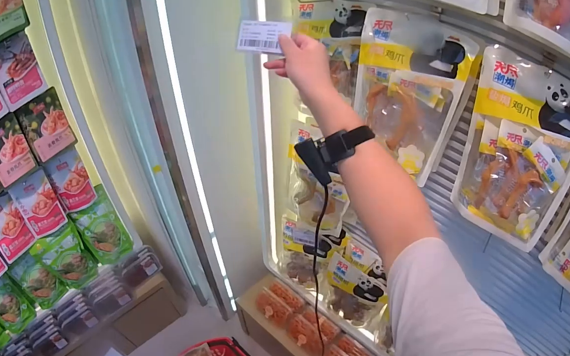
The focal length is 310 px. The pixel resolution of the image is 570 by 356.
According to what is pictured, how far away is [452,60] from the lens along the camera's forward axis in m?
0.42

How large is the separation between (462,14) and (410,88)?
0.661 feet

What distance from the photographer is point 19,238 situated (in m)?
0.83

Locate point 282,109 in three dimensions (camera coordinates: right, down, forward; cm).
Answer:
(-0.5, -19.2, 84.6)

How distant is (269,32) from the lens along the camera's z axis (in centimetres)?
44.7

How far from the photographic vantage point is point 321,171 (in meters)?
0.44

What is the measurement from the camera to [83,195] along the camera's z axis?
1050mm

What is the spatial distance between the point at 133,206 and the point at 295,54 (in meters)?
1.38

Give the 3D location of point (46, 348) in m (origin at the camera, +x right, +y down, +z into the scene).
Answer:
(-1.106, 0.762, 0.920)

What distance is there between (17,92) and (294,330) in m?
1.31

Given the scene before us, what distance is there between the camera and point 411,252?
1.011ft

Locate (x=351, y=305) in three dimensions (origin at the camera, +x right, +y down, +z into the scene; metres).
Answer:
(0.222, 0.406, 0.910)

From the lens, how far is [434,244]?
11.99 inches

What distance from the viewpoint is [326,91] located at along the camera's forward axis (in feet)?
1.32

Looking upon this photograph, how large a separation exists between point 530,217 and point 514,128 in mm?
146

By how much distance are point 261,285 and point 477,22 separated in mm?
1163

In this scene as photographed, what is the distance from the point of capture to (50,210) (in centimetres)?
91.8

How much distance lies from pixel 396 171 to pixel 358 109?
0.27 m
